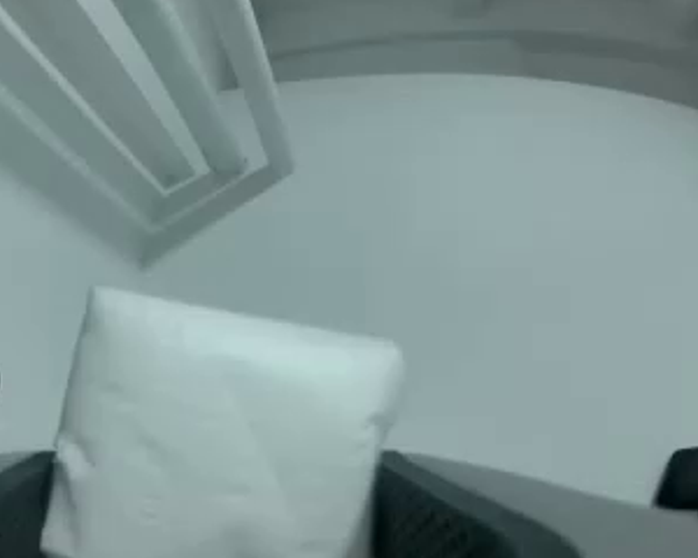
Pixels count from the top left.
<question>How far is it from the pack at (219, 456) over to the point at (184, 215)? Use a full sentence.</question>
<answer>Taking depth into account, the pack at (219, 456) and the point at (184, 215) are 136.0 centimetres apart.</answer>
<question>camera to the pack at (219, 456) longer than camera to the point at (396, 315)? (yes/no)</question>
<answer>no</answer>
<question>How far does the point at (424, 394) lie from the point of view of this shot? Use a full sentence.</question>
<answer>The distance between the lens and the point at (424, 394) is 99.3 centimetres.</answer>
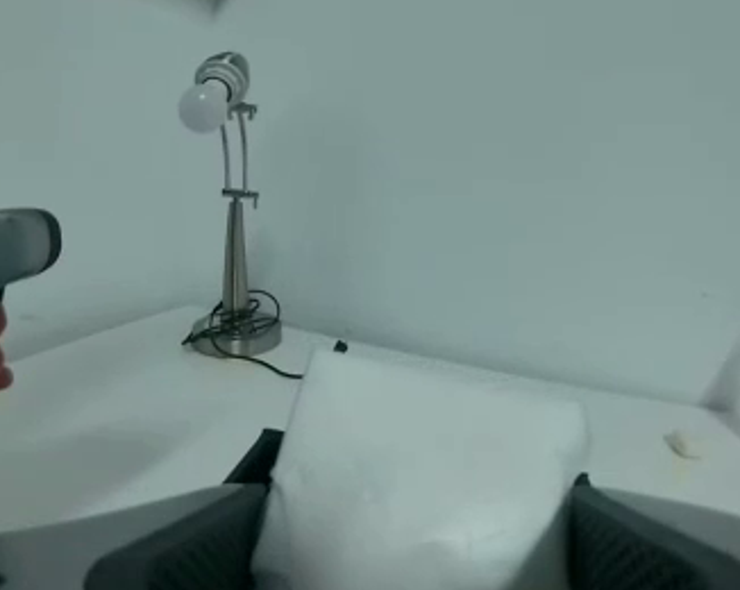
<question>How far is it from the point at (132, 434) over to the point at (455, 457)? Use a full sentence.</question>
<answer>Taking depth into account, the point at (132, 434) and the point at (455, 457) are 39.7 centimetres apart.</answer>
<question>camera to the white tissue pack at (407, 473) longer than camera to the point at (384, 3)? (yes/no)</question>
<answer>no</answer>
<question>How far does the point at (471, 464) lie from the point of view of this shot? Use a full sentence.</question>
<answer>The distance between the lens and the point at (471, 464) is 6.8 centimetres.</answer>
